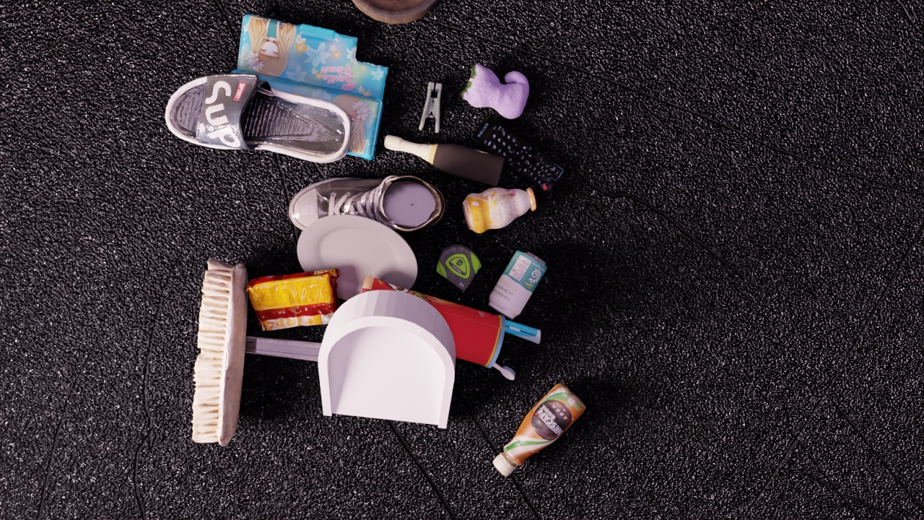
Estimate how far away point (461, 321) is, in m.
0.930
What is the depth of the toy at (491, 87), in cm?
102.1
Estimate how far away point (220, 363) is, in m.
0.939
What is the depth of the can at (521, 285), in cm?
102.6
